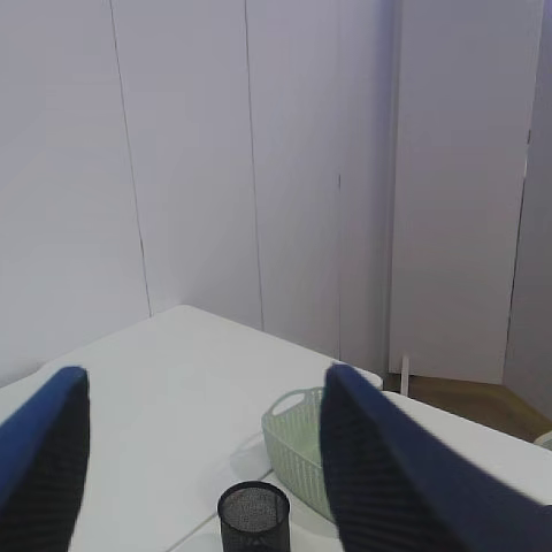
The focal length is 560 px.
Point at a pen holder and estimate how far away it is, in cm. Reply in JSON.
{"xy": [253, 521], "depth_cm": 67.7}
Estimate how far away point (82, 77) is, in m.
1.17
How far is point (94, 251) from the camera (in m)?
1.28
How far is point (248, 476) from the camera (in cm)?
85.2
